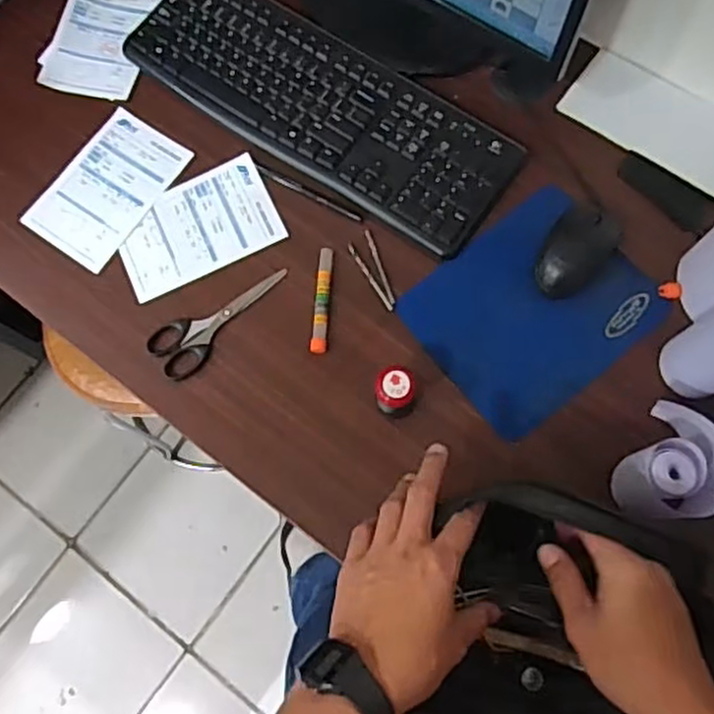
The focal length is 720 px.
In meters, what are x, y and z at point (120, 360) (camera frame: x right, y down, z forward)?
(-0.228, 0.003, 0.691)

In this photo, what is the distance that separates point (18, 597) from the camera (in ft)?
4.66

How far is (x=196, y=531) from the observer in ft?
4.57

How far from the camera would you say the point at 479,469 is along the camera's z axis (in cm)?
66.8

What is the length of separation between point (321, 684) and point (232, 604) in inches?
39.46

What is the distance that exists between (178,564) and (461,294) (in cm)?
93.9

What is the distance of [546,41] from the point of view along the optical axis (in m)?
0.64

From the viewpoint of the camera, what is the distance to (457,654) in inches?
18.57

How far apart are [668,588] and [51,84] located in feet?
2.50

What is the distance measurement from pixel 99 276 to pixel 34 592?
0.95 metres

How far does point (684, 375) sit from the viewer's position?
0.65m

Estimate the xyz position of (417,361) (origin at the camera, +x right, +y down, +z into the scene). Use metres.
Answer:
(0.058, 0.004, 0.688)

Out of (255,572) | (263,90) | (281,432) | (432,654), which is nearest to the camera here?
(432,654)

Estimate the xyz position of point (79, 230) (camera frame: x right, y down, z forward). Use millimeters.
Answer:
(-289, -132, 736)

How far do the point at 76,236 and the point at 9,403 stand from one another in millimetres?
875

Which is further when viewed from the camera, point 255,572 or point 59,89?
point 255,572

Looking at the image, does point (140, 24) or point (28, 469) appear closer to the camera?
point (140, 24)

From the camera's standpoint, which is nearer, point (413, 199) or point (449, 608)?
point (449, 608)

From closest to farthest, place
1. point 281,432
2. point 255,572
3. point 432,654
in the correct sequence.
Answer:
point 432,654, point 281,432, point 255,572

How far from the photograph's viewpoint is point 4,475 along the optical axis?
147.3cm

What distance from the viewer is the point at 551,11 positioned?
0.60 metres

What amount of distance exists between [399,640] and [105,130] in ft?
1.98

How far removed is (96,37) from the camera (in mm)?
793
